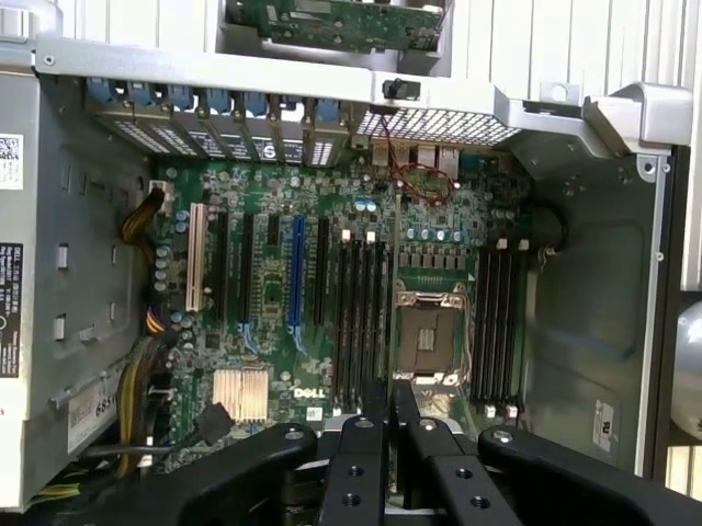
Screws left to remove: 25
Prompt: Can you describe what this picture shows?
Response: A black gripper reaches into an open metal computer case containing a green Dell motherboard with memory slots, expansion slots and cables.

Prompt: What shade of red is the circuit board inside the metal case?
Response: It's green, not red.

Prompt: Taking depth into account, what's the distance between the CPU socket seen at [427, 334] and pixel [473, 481], in inches?
Response: 12.0 inches.

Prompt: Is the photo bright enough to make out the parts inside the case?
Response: Yes, it's bright enough.

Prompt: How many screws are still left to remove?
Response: 25 screws

